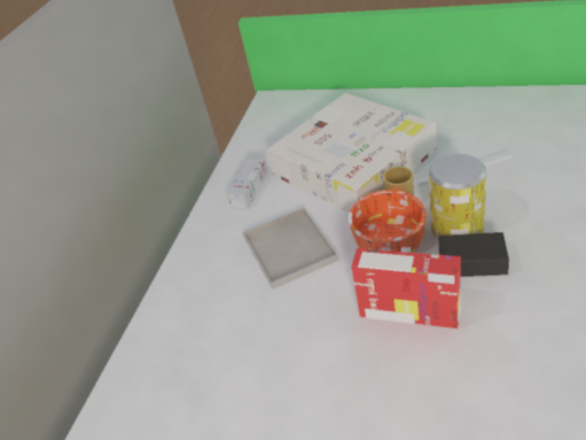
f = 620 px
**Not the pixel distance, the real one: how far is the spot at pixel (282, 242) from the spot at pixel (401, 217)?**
Approximately 181 mm

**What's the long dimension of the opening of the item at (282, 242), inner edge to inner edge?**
Approximately 118 mm

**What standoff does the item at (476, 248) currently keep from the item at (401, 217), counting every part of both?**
Approximately 22 mm

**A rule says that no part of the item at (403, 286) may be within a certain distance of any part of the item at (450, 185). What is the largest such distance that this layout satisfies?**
Approximately 110 mm

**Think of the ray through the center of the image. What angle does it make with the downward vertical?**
Approximately 49°

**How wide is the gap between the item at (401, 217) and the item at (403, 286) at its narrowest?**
Approximately 65 mm

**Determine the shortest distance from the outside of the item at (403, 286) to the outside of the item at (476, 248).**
Approximately 50 mm

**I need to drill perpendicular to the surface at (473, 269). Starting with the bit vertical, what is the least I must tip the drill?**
Approximately 90°

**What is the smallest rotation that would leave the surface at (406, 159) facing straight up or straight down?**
Approximately 90°

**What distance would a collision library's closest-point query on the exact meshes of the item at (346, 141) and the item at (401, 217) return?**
Approximately 9 mm

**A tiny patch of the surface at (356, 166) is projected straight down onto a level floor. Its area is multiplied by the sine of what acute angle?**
Approximately 90°

